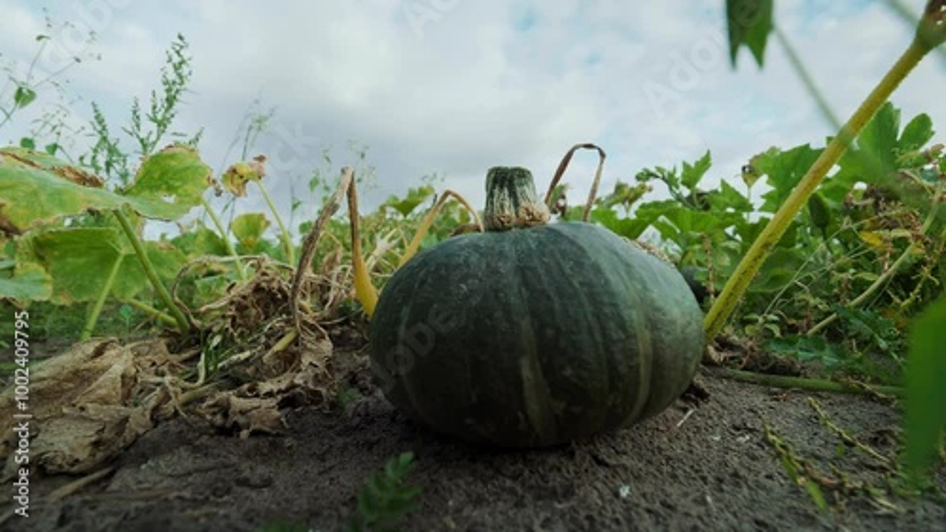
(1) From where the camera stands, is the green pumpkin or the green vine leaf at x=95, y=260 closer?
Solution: green pumpkin
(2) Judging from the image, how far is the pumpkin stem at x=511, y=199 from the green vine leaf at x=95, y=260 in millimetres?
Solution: 406
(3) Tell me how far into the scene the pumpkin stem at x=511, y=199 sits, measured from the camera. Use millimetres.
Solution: 630
